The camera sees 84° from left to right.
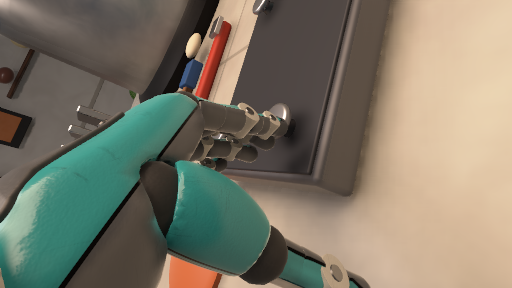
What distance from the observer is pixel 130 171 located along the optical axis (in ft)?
0.176

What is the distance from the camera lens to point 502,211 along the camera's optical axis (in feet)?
0.314

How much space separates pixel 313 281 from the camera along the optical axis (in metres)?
0.074

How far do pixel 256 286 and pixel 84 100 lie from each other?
4.895 m

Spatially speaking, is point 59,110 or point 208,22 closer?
point 208,22

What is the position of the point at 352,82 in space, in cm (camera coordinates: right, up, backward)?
(5.1, 3.2, -14.9)

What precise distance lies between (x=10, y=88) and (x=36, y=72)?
409mm

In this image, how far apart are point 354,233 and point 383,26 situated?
0.388 feet

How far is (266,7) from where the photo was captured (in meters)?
0.243

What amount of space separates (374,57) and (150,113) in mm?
135

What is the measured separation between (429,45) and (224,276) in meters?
0.205

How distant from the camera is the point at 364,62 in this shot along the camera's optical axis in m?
0.155

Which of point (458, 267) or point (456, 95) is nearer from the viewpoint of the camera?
point (458, 267)

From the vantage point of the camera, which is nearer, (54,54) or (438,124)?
(438,124)

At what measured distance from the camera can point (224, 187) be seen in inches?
2.44

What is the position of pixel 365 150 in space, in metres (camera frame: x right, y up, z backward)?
(0.058, -0.003, -0.151)

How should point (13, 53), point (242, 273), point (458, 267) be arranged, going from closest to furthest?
point (242, 273) < point (458, 267) < point (13, 53)

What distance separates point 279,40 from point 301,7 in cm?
2.7

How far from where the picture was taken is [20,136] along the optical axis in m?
3.794

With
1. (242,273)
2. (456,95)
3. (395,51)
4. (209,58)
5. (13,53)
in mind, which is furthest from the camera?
(13,53)

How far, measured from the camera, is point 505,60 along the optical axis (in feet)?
0.363

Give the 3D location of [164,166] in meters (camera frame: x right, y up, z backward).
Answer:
(-0.019, -0.005, -0.060)

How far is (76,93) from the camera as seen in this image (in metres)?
4.224
